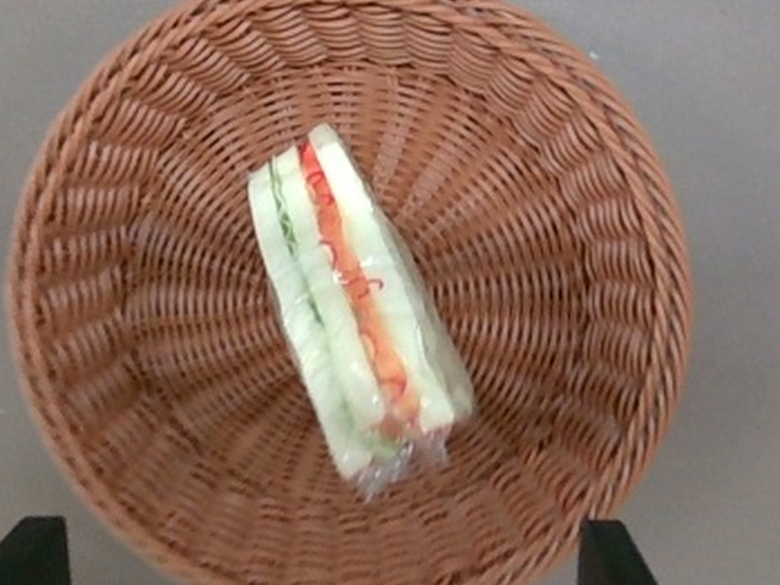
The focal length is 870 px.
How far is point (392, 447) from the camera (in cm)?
30.3
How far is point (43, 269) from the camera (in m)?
0.38
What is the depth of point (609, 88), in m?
0.34
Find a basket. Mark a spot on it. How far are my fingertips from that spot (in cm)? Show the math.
Where the fingertips would meet: pixel (330, 532), depth ~ 16.3 cm
Basket: pixel (519, 181), depth ~ 39.8 cm
Ahead = object depth - fingertip depth = 39.8 - 16.3 = 23.5 cm
Right of the fingertips ~ 6.9 cm
Down from the fingertips ~ -8.6 cm
Distance = sqrt(ahead**2 + right**2 + down**2) = sqrt(23.5**2 + 6.9**2 + (-8.6)**2) = 26.0 cm
